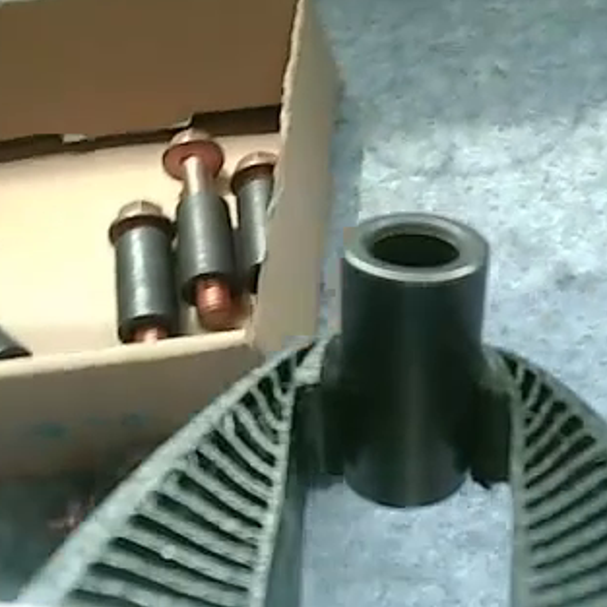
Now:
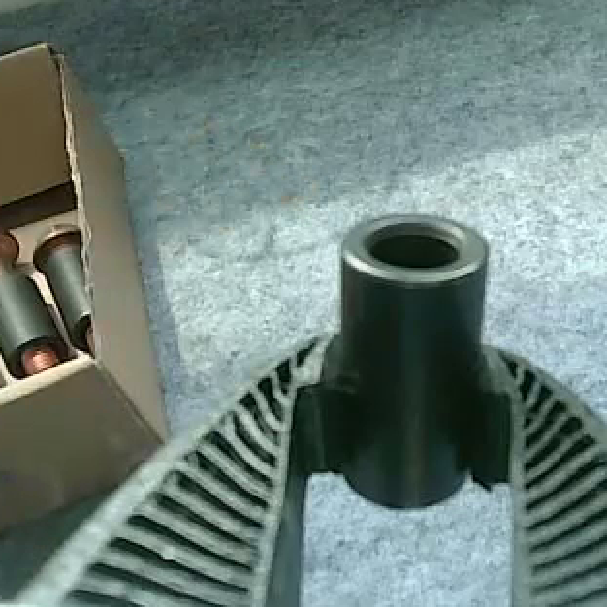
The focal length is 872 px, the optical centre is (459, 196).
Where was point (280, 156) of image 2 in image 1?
[467, 72]
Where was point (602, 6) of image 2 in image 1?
out of view
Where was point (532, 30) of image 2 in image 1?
out of view
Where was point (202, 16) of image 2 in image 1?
out of view
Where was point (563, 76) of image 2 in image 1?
out of view
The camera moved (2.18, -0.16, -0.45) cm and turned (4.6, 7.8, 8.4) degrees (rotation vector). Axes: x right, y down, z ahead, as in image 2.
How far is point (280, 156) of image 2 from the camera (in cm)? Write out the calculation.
Same point in image 1: (467, 72)
Lens distortion: small
Without the rotation = (467, 72) rotated by (-4.6, -7.8, -8.4) degrees = (335, 151)
Parallax in x = 335 - 280 = 55 px
Pixels from centre = 335 - 459 = -124 px
Depth = (focal length * move right - pixels from centre * move ahead) / parallax = (872 * 2.18 - (-124) * (-0.45)) / 55 = (1900.96 - 55.8) / 55 = 1845.16 / 55 = 33.5 cm
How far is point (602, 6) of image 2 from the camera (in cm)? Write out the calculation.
Same point in image 1: out of view, so can't triangulate
Depth by eye ≈ 37.4 cm
